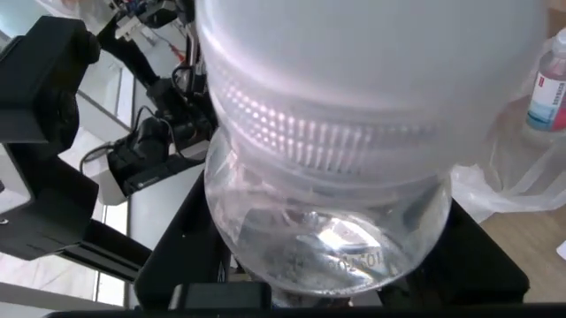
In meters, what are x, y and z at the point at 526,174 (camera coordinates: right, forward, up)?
(0.395, 0.461, -0.027)

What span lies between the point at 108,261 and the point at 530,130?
25.75 inches

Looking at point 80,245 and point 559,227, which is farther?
point 559,227

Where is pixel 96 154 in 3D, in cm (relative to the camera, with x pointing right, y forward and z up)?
(-36.5, 56.3, 0.8)

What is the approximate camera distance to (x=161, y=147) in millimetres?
542

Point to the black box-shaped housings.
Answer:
[44,75]

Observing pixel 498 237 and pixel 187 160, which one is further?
pixel 187 160

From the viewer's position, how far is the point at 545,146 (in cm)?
47.0

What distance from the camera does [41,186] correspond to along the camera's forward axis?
19.5 cm

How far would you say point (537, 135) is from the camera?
0.48 metres

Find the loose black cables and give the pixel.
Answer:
(137,117)

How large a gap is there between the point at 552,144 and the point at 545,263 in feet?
0.66

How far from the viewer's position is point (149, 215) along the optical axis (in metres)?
1.69

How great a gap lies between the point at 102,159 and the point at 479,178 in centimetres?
63.0

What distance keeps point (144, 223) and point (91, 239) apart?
5.151ft

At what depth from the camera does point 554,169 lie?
44.6 centimetres

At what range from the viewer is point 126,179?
572 mm

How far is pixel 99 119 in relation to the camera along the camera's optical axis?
2037 mm
